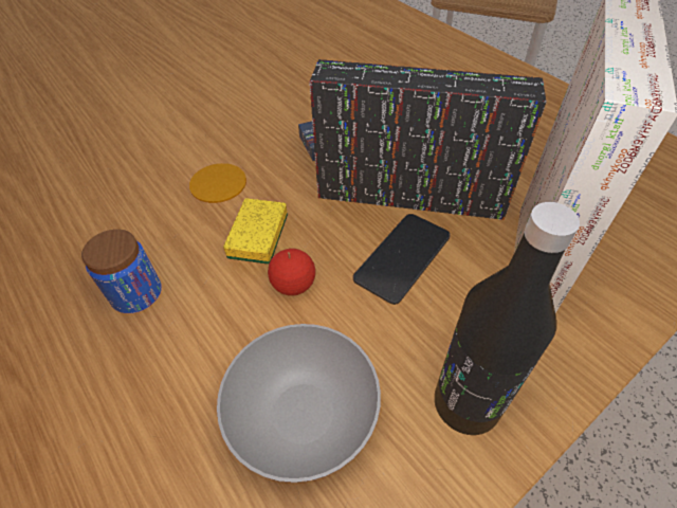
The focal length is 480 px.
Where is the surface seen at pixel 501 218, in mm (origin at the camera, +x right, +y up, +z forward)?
(247, 54, 714)

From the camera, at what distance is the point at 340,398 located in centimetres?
53.9

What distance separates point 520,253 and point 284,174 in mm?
529

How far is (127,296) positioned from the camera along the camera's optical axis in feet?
1.941

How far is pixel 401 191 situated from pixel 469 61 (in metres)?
0.474

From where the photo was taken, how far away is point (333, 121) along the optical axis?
63.7cm

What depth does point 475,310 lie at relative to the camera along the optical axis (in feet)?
1.257

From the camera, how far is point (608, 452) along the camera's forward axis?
3.772 ft

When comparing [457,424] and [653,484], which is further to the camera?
[653,484]

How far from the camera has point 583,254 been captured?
482mm

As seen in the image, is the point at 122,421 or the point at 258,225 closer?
the point at 122,421

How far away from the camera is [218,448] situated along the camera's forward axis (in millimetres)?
513

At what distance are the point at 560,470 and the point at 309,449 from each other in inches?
35.10

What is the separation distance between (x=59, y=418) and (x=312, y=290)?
1.070 ft

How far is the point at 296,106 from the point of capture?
918mm

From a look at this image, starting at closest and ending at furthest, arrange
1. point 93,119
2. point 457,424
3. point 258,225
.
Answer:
point 457,424, point 258,225, point 93,119

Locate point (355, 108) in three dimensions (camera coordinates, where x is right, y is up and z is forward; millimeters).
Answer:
(23, 188, 615)
